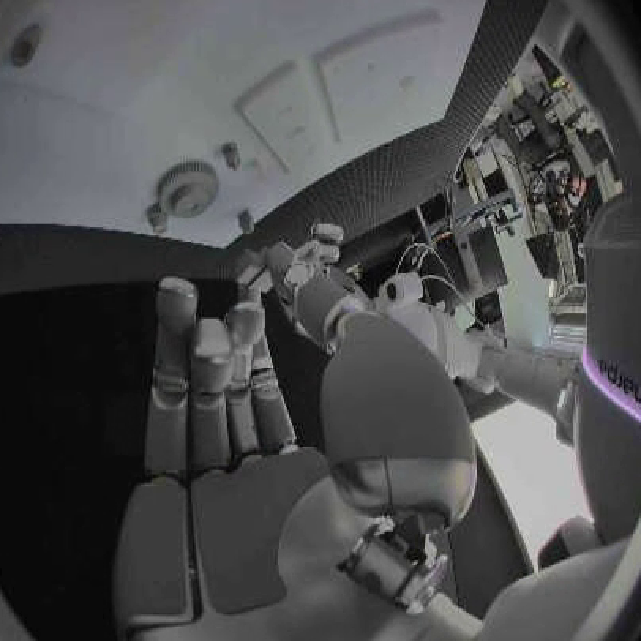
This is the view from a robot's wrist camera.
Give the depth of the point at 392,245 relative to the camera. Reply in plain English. In camera coordinates, the point at 392,245 has a depth of 1294 mm.
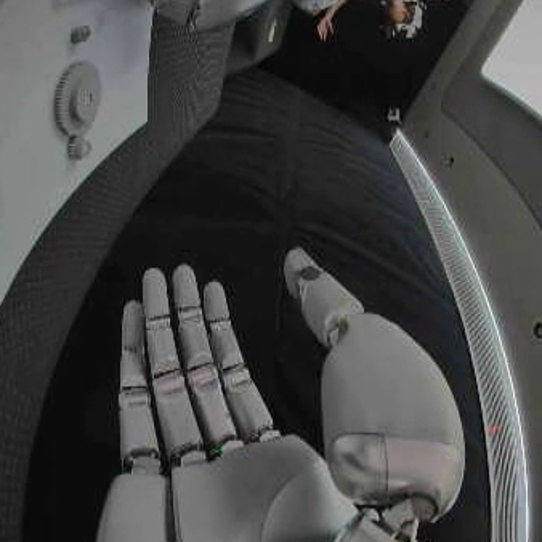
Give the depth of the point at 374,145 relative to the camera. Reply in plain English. In camera coordinates, the point at 374,145 has a depth of 2068 mm.
